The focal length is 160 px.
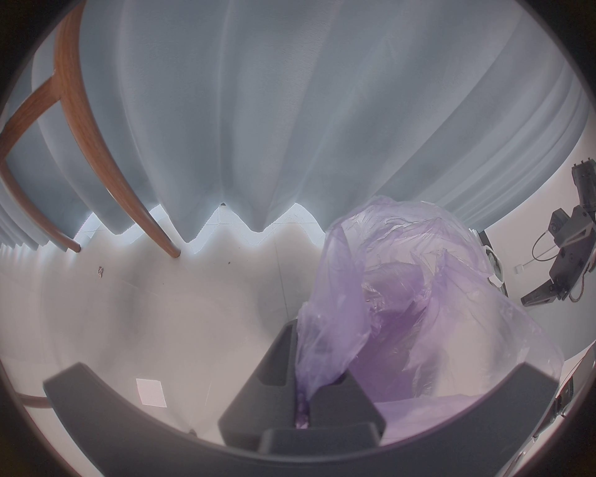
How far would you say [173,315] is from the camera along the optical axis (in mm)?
277

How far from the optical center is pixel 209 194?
337 millimetres

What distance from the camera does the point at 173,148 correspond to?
188mm

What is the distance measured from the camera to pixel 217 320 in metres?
0.306

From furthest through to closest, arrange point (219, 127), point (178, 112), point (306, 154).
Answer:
point (306, 154) > point (219, 127) > point (178, 112)

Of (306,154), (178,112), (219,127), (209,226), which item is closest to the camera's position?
(178,112)

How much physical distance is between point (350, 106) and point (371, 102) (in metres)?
0.040

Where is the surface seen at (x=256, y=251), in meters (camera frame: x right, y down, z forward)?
(-0.107, 0.032, 0.413)

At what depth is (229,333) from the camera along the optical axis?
30.3 cm

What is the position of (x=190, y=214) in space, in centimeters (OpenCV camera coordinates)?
(-23.0, -5.2, 30.2)

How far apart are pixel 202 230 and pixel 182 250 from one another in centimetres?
7.5

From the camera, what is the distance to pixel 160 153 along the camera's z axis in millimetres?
175

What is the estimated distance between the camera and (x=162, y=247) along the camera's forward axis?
10.79 inches

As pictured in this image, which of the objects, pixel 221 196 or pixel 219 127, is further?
pixel 221 196

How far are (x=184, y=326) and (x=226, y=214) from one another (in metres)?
0.306

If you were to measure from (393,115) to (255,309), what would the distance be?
47.5cm

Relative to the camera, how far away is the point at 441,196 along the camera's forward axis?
1.533 feet

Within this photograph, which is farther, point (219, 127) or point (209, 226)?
point (209, 226)

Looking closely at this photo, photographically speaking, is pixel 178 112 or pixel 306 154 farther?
pixel 306 154

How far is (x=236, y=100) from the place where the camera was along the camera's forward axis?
0.192m

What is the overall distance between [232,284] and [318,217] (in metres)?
0.296

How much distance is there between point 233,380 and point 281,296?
224 millimetres

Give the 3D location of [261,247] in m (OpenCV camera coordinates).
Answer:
(-0.098, 0.024, 0.421)
